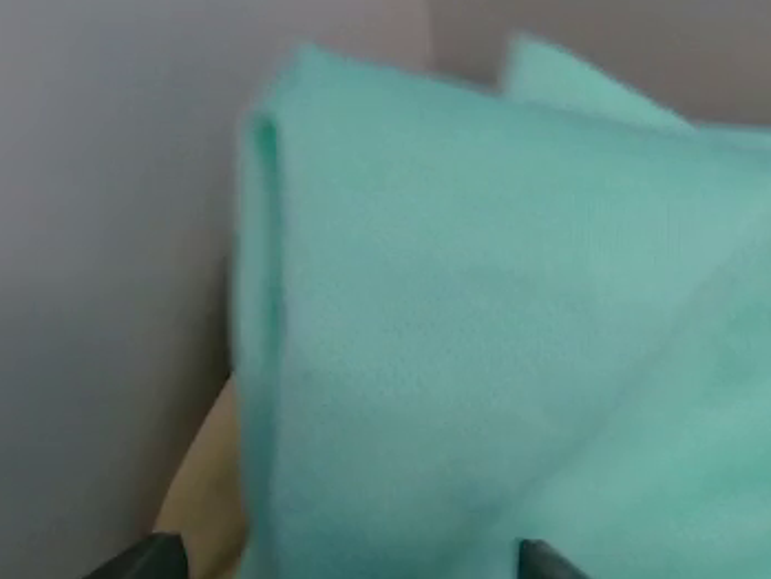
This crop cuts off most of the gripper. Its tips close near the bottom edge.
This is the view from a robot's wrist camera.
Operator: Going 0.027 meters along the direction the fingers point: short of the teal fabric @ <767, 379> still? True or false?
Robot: True
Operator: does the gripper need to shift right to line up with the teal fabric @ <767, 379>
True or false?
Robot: True
